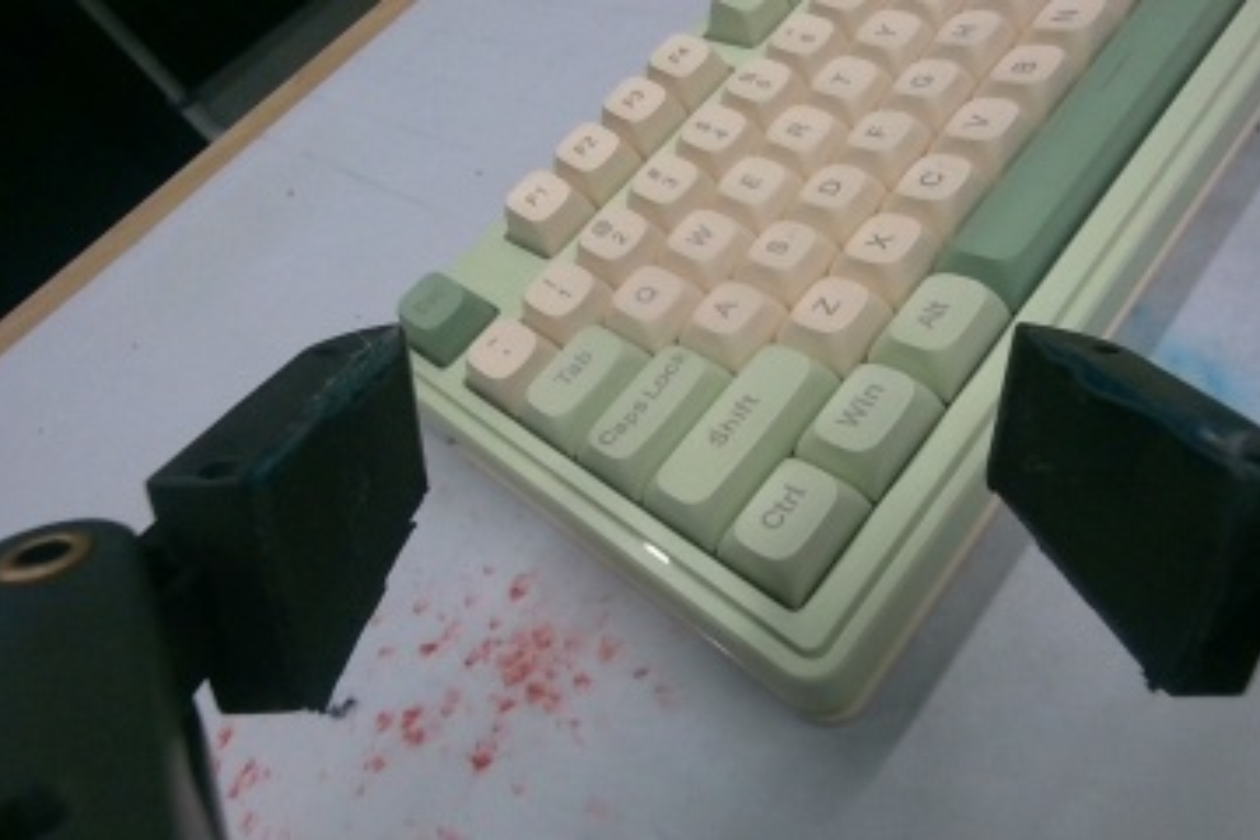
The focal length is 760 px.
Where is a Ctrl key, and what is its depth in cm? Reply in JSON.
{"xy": [799, 519], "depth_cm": 12.6}
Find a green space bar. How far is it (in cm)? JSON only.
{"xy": [1020, 225], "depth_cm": 14.5}
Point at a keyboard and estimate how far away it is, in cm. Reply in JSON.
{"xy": [873, 180], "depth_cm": 16.4}
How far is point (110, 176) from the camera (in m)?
1.421
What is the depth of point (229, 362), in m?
0.270
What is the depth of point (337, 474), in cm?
8.2
